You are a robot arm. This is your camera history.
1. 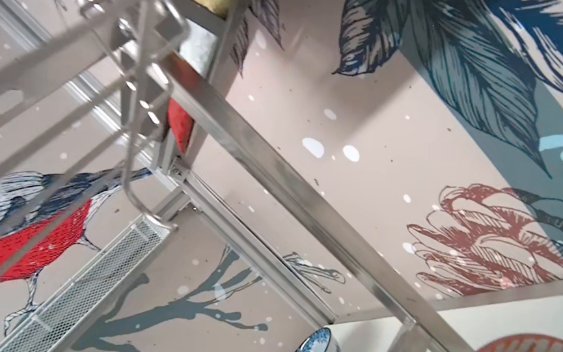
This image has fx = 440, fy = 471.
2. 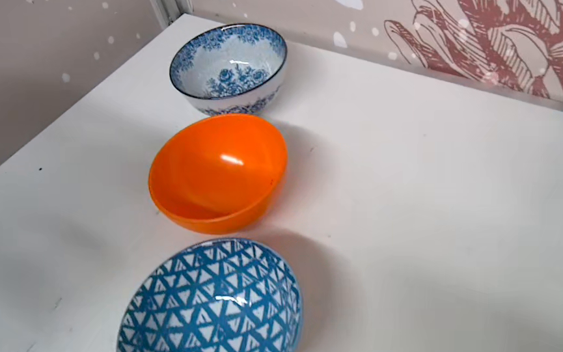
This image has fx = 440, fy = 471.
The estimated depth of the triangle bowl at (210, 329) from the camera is 12.8 inches.
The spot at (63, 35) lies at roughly 23.8 inches from the camera.
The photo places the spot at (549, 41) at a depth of 16.6 inches.
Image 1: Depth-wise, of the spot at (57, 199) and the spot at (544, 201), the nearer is the spot at (544, 201).
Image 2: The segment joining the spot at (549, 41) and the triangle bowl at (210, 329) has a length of 16.2 inches.
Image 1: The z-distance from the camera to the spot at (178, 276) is 32.5 inches.
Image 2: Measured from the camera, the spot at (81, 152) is 19.8 inches away.
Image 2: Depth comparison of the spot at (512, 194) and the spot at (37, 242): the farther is the spot at (37, 242).
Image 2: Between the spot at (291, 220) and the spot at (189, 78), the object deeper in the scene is the spot at (189, 78).
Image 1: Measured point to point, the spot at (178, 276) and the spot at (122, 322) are 4.4 inches apart.
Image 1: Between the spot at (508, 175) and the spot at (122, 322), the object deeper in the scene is the spot at (122, 322).
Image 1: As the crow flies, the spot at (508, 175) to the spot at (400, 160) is 4.8 inches.
